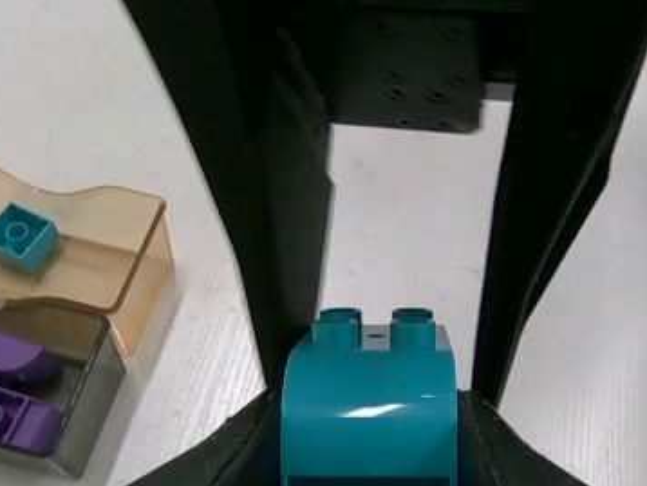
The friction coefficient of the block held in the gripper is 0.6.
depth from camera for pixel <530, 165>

12 cm

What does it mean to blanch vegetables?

Boil briefly, then cool in ice water

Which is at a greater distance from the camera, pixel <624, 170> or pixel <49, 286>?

pixel <624, 170>

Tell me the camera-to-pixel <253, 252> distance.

14 cm

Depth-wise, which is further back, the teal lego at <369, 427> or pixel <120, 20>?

pixel <120, 20>

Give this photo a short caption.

Gripper holding a toy block near two bins

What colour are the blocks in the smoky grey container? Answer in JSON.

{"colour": "purple"}

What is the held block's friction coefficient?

The held block's friction coefficient is 0.6.

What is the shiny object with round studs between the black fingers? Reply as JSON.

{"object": "toy building block"}

